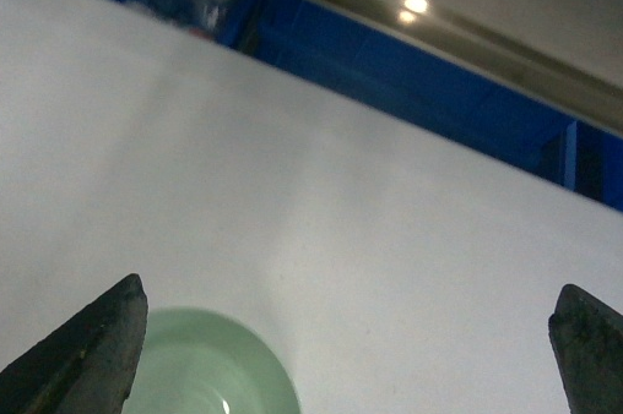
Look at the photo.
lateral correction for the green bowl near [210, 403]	left
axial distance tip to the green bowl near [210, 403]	94 mm
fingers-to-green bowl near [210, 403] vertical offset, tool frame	down 170 mm
